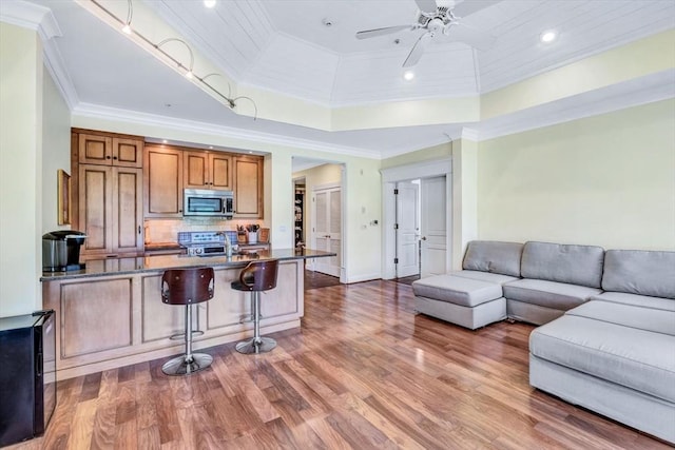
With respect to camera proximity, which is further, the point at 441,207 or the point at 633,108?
the point at 441,207

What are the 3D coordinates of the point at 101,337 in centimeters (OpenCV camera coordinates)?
(-202, 97, 271)

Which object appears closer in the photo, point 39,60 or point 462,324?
point 39,60

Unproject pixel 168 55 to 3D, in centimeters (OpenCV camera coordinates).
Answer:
(-143, -144, 267)

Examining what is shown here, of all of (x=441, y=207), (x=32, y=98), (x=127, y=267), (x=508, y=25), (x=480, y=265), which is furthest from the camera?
(x=441, y=207)

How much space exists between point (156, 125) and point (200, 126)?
556 millimetres

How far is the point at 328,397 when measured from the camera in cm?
234

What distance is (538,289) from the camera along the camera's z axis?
12.0 feet

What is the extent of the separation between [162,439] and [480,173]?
5120 millimetres

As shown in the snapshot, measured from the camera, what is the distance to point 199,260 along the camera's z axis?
3.12 meters

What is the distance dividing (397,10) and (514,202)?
3.11 m

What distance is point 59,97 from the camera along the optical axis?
3.12 metres

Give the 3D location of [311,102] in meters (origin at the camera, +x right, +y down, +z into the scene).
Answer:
(-0.38, -1.81, 4.67)

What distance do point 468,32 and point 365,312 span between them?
11.2 ft

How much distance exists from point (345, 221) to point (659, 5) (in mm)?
4720

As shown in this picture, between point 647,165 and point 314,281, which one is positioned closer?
point 647,165

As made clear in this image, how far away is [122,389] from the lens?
2455mm

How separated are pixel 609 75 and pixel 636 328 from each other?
2564 millimetres

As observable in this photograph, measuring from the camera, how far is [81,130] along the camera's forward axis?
3.78 meters

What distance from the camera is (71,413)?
2.15 metres

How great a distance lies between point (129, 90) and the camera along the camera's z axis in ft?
11.0

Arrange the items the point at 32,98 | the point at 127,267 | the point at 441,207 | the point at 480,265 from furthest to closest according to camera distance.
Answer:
the point at 441,207 → the point at 480,265 → the point at 127,267 → the point at 32,98

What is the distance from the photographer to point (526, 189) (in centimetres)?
451
